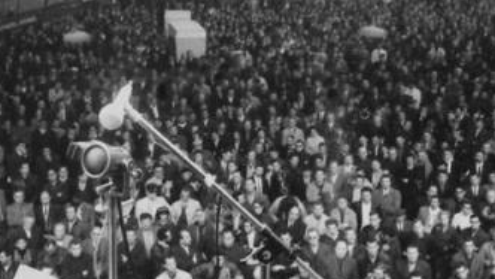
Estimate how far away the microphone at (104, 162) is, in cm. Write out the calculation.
Opposite edges: (73, 157), (131, 157)
Actual span across the line of sight ≈ 17.8 cm
Span in pixels = 131 - 73 = 58 px
Focal length ≈ 670 px
Depth = focal length * actual span / span in pixels = 670 * 17.8 / 58 = 205.6 cm
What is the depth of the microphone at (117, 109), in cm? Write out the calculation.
Opposite edges: (133, 85), (98, 123)
Actual span across the line of sight ≈ 16.8 cm
Span in pixels = sqrt((133 - 98)^2 + (123 - 85)^2) = 52 px
Depth = focal length * actual span / span in pixels = 670 * 16.8 / 52 = 216.5 cm
